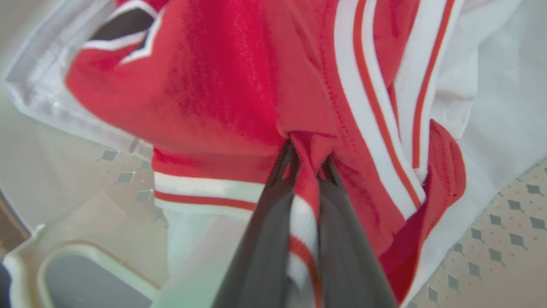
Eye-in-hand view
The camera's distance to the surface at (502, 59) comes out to 11.9 cm.
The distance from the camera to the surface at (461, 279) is 12.4 cm.
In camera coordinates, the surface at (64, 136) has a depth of 11.3 cm.
